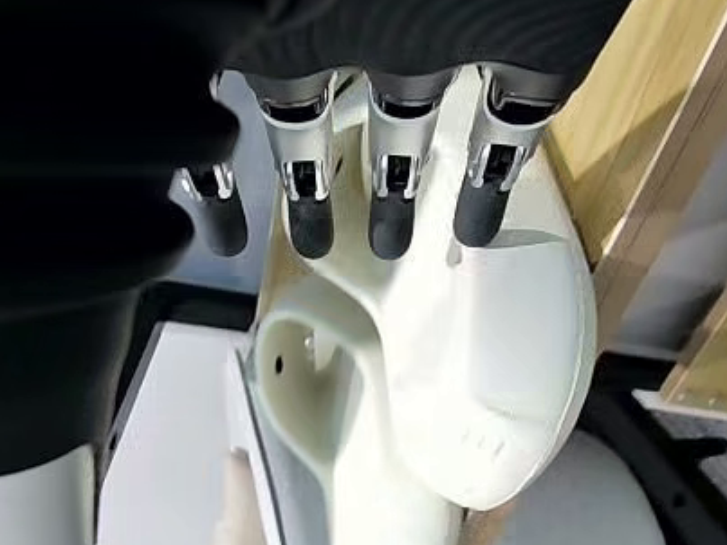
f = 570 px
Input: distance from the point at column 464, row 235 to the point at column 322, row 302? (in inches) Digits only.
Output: 4.5
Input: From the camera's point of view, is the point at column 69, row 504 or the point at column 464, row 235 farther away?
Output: point at column 464, row 235
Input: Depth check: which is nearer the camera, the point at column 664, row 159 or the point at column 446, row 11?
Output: point at column 446, row 11
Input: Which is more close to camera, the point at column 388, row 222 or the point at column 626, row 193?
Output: point at column 626, row 193
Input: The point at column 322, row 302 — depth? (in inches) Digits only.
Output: 10.2
